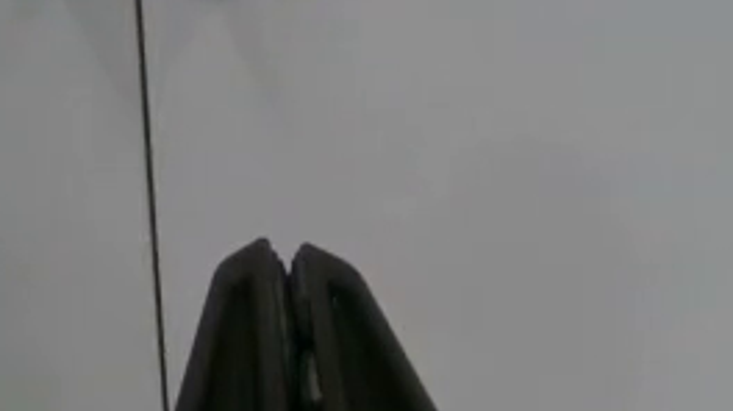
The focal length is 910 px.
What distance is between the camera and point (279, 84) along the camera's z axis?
0.465 m

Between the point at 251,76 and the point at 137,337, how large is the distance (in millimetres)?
214

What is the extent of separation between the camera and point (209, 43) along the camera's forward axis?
0.452m

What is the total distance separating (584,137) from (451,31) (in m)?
0.092

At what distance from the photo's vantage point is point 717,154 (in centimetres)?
49.8

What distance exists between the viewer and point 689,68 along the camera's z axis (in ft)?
1.543

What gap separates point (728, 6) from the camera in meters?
0.453

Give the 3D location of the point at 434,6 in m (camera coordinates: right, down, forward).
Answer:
(0.030, -0.092, 0.446)

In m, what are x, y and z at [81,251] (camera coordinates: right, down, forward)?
(-0.176, 0.028, 0.540)

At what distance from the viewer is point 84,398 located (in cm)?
61.3

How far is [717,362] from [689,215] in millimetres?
118

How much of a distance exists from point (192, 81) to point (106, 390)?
0.257 meters

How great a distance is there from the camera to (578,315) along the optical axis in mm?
555

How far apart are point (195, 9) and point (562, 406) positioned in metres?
0.342

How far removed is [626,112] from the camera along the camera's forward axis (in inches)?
18.97

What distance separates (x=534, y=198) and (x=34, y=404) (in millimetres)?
371

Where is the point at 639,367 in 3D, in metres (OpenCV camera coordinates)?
(0.165, 0.101, 0.579)

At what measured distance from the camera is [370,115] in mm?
477
